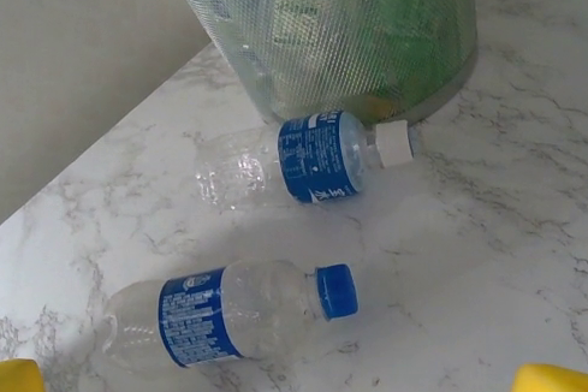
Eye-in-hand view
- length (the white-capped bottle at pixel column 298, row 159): 15.7 centimeters
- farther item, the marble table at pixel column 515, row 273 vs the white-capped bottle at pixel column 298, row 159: The white-capped bottle
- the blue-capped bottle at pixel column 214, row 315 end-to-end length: 15.2 centimeters
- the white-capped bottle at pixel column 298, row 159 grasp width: 6.1 centimeters
